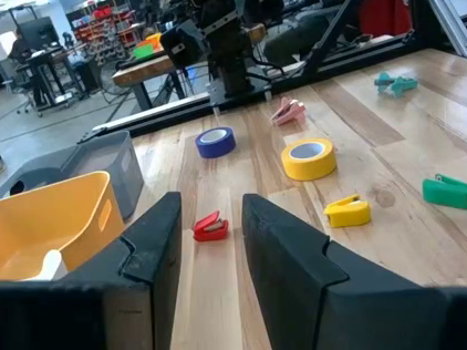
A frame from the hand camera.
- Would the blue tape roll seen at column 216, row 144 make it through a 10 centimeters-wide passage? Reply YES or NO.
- YES
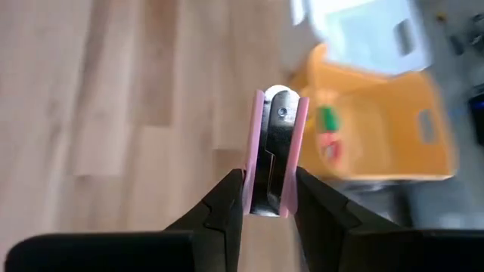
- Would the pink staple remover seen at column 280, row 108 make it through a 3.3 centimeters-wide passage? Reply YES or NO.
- YES
